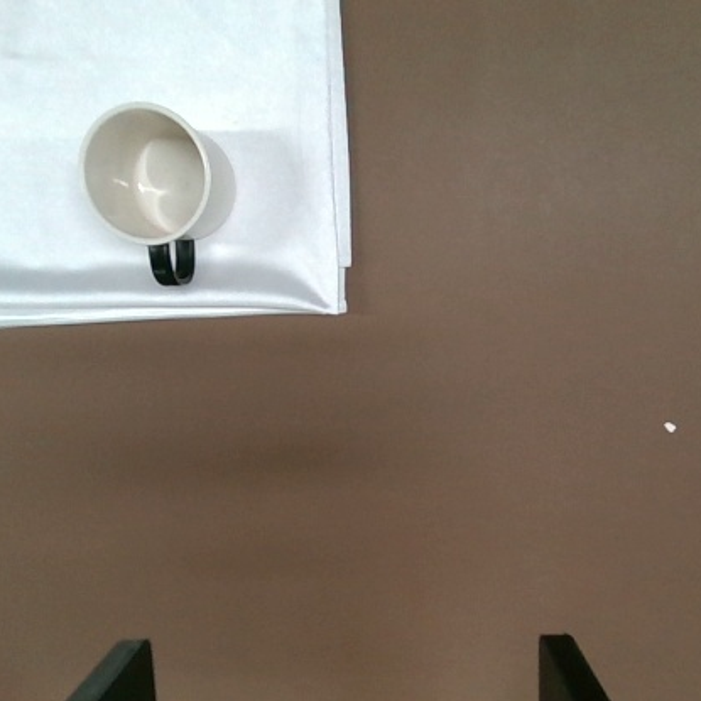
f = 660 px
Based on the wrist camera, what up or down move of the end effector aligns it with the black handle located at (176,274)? 4.9 inches up.
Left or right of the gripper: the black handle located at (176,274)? Left.
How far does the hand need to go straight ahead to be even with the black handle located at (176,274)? Approximately 14.7 inches.
